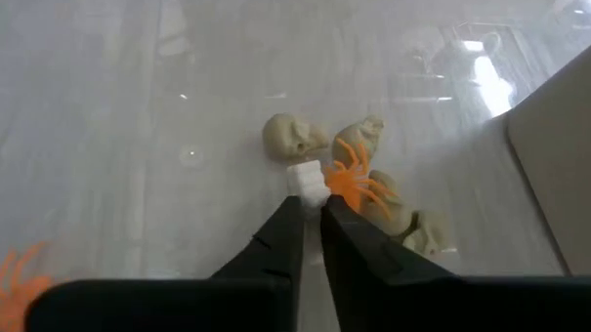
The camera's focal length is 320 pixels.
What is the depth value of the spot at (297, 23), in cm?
The camera is 14.1 cm from the spot at (297, 23).

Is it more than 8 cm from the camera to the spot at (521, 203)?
Yes.

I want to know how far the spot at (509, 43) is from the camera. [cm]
Its depth is about 16.8 cm.

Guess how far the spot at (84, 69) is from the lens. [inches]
The spot at (84, 69) sits about 4.4 in away.

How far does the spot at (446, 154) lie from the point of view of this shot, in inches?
Roughly 5.2 in from the viewpoint.

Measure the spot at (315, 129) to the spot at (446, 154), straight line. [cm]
Straight line: 5.7 cm.

